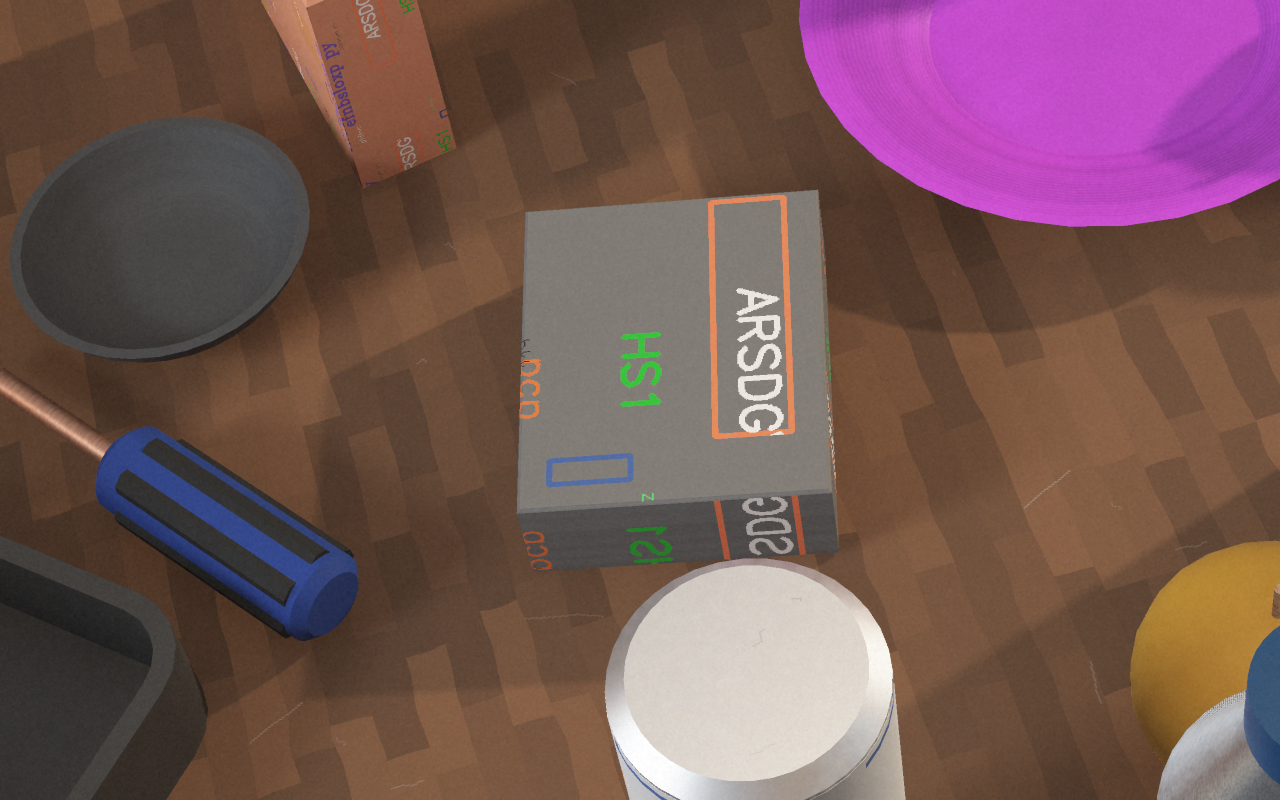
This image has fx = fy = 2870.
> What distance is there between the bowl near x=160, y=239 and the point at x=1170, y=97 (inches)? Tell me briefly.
Around 10.7 in.
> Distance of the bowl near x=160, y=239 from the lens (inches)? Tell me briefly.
30.3 in from the camera.
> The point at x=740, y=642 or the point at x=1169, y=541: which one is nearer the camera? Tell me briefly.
Should be the point at x=740, y=642.
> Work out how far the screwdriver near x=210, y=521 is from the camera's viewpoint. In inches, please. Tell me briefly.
27.2 in, roughly.
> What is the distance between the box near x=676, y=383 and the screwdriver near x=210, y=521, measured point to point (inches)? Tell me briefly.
Just about 4.6 in.
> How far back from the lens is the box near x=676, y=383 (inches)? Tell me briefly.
It's 27.2 in away.
